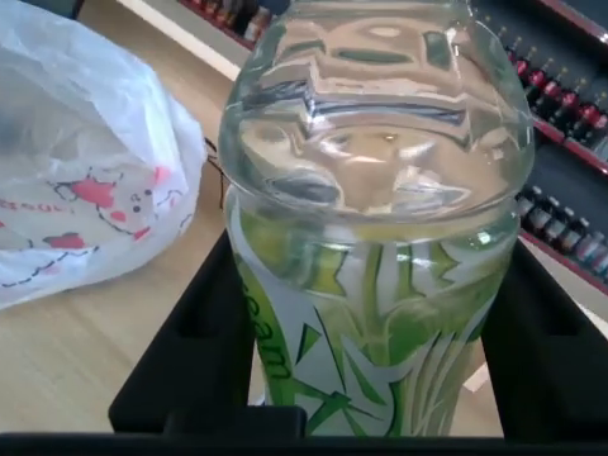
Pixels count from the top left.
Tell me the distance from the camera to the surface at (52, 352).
295 millimetres
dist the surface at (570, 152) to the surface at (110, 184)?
1637 millimetres
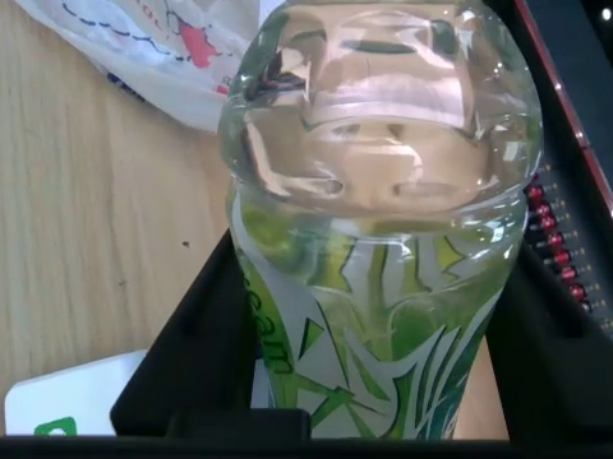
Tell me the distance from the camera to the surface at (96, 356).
189 millimetres
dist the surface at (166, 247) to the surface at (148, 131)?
83 millimetres
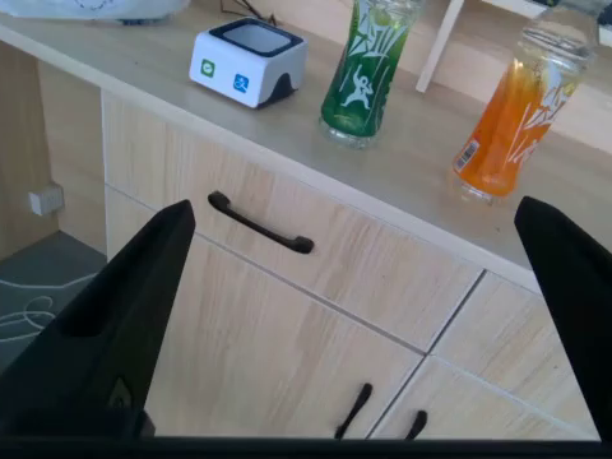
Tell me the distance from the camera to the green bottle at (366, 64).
380 millimetres
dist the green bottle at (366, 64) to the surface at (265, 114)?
121 millimetres
